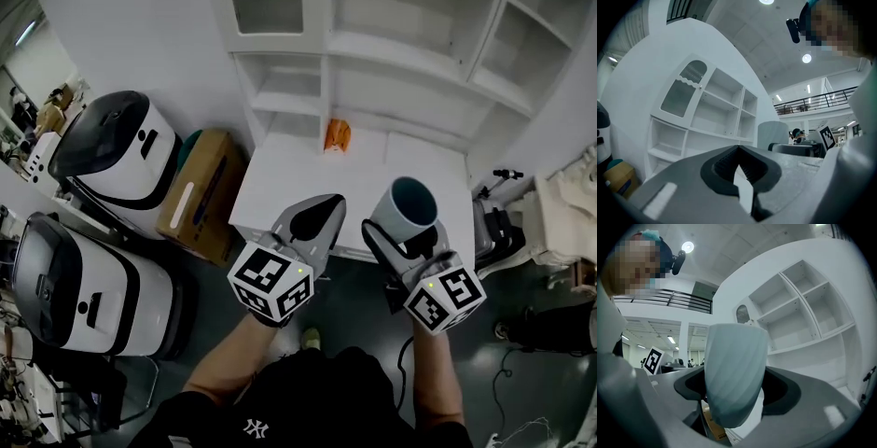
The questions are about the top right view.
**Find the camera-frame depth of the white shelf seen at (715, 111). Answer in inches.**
30.4 in.

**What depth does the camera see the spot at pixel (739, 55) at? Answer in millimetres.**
1288 mm.

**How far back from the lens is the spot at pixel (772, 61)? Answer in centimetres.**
308.6 cm.

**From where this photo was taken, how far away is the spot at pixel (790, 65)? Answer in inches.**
113.8 in.

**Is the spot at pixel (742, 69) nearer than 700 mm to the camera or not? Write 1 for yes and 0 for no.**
0

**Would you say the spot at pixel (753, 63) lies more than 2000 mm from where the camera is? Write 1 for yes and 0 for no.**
1

